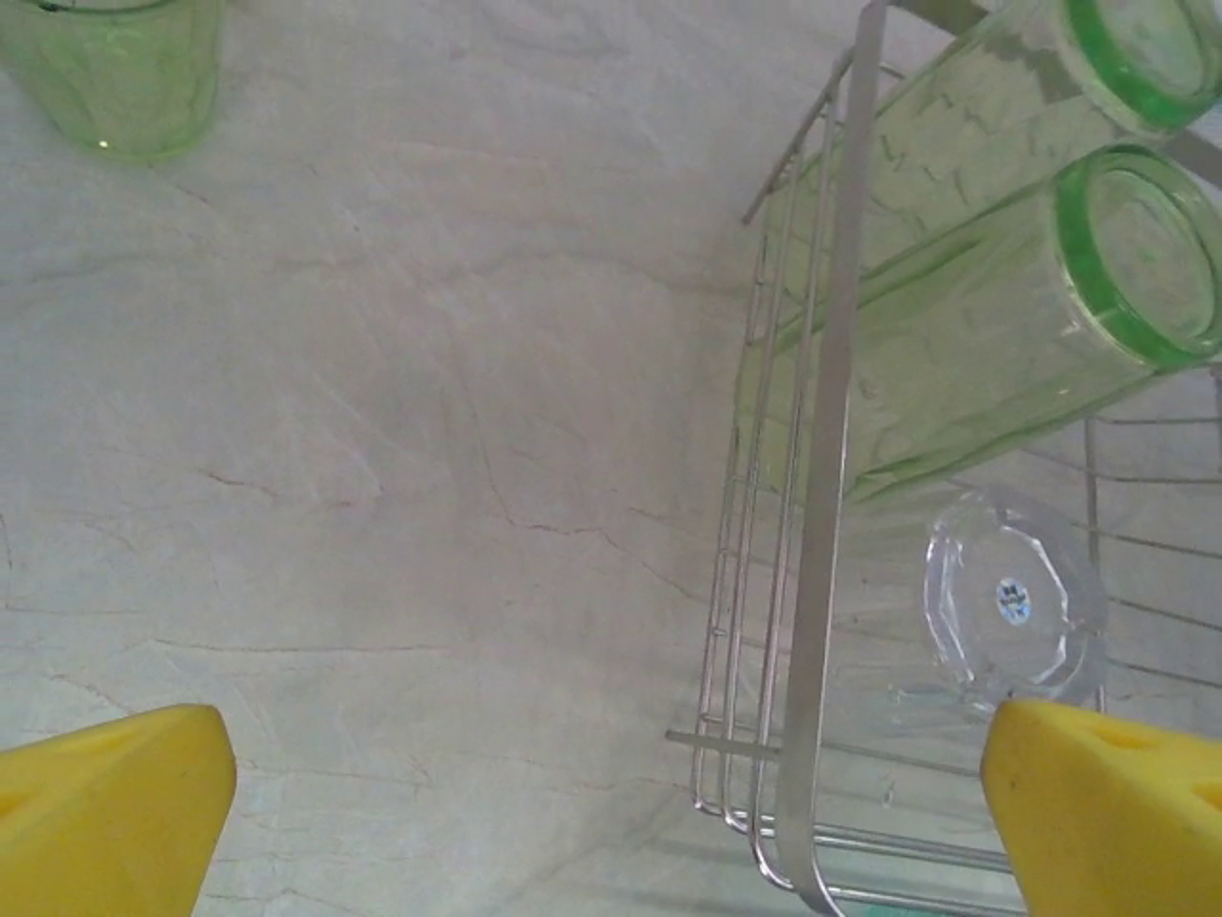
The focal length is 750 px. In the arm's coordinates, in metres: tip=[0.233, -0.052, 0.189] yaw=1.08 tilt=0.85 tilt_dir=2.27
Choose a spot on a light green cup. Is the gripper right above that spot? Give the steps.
Light green cup: pixel (121, 71)
Where the gripper would land: (394, 723)
Gap right in the image: about -0.099 m
Gap up in the image: about 0.175 m
Image right, in the arm's axes = (cos(yaw), sin(yaw)) = (cos(1.08), sin(1.08)) = (0.471, 0.882)
Image up, in the arm's axes = (-sin(yaw), cos(yaw)) = (-0.882, 0.471)
Move = gap right * image right + gap up * image up = -0.099 * (0.471, 0.882) + 0.175 * (-0.882, 0.471) = (-0.201, -0.005) m
Goal = tip + move = (0.233, -0.052) + (-0.201, -0.005) = (0.032, -0.057) m
Length of the move = sqrt((-0.201)^2 + (-0.005)^2) = 0.201 m
Lined up (within 0.02 m)? 0.201 >= 0.02, so no
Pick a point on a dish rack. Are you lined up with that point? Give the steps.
Dish rack: pixel (860, 816)
Where the gripper would land: (394, 723)
Gap right in the image: about 0.184 m
Gap up in the image: about -0.037 m
Image right, in the arm's axes = (cos(yaw), sin(yaw)) = (cos(1.08), sin(1.08)) = (0.471, 0.882)
Image up, in the arm's axes = (-sin(yaw), cos(yaw)) = (-0.882, 0.471)
Move = gap right * image right + gap up * image up = 0.184 * (0.471, 0.882) + (-0.037) * (-0.882, 0.471) = (0.119, 0.145) m
Goal = tip + move = (0.233, -0.052) + (0.119, 0.145) = (0.352, 0.093) m
Length of the move = sqrt(0.119^2 + 0.145^2) = 0.188 m
Lined up (within 0.02 m)? 0.188 >= 0.02, so no
